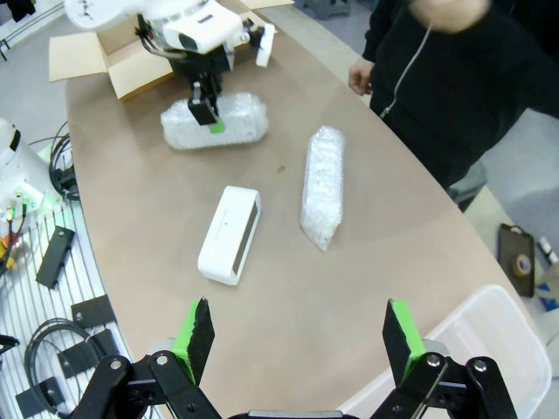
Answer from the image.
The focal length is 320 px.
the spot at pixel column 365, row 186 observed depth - 538 mm
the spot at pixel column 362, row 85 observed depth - 753 mm
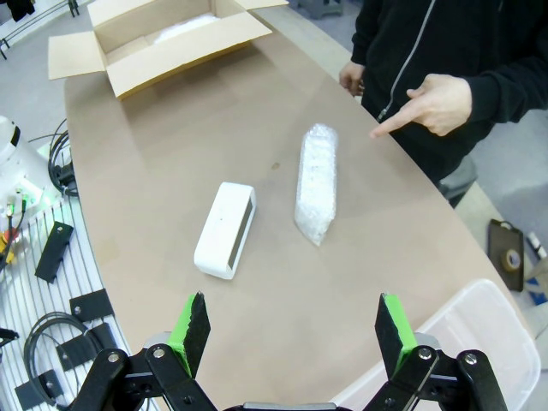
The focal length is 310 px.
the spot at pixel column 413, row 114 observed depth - 374 mm
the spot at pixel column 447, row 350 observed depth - 416 mm
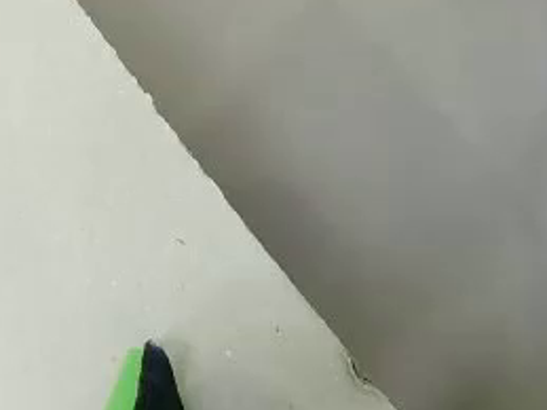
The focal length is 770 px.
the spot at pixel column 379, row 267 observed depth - 247 mm
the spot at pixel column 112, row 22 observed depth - 273 mm
